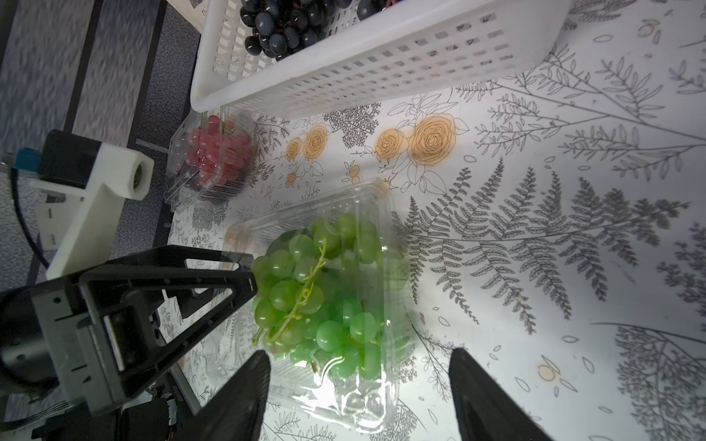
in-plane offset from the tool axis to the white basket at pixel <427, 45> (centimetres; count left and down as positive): -3.7, -10.8
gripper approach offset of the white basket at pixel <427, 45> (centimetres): 9.3
